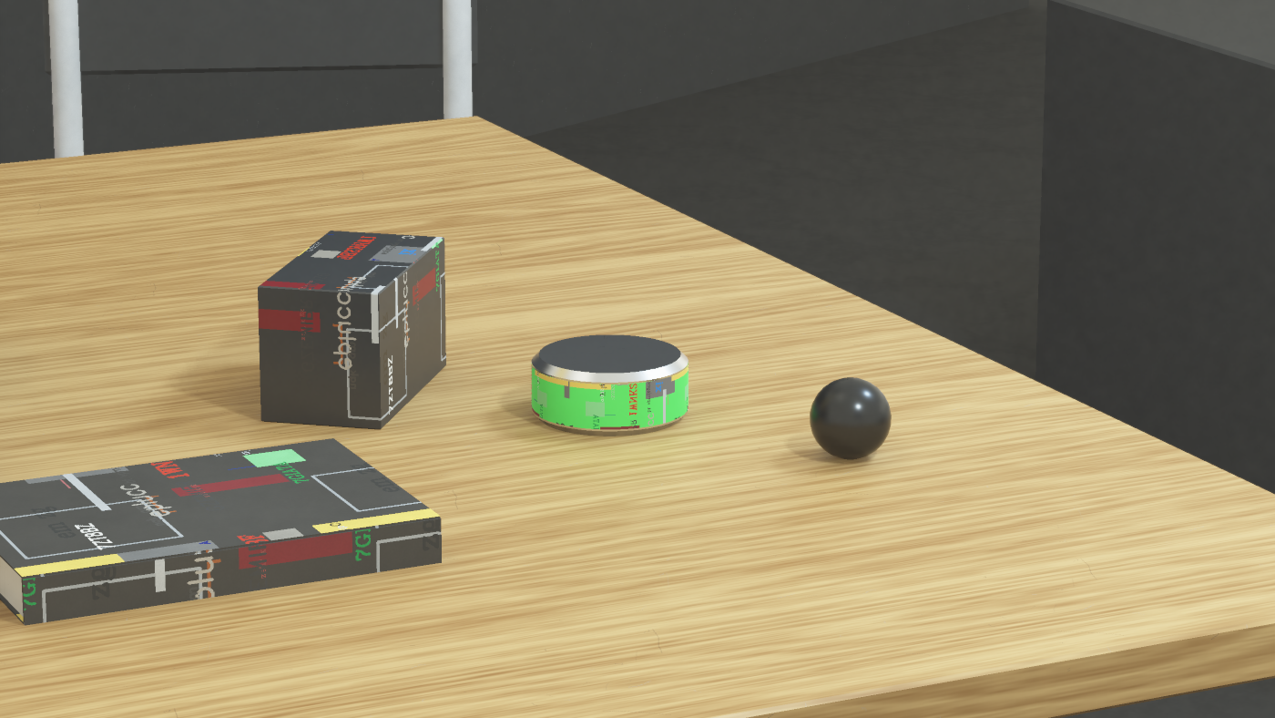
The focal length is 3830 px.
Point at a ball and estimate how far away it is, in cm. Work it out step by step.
Pixel: (850, 418)
Opposite edges: (810, 418), (891, 418)
Size in pixels = 891 − 810 = 81 px
Actual size ≈ 4.2 cm
Distance = focal length × actual size ÷ size in pixels = 3830 × 4.2 ÷ 81 = 198.6 cm
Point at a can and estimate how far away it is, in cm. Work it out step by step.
Pixel: (609, 384)
Opposite edges: (531, 385), (688, 385)
Size in pixels = 688 − 531 = 157 px
Actual size ≈ 8.4 cm
Distance = focal length × actual size ÷ size in pixels = 3830 × 8.4 ÷ 157 = 204.9 cm
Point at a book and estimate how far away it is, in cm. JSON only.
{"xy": [203, 529], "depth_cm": 181.6}
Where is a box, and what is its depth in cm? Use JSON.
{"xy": [351, 329], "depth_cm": 204.1}
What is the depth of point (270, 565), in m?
1.802
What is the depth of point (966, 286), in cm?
509.4
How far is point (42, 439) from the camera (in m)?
2.035
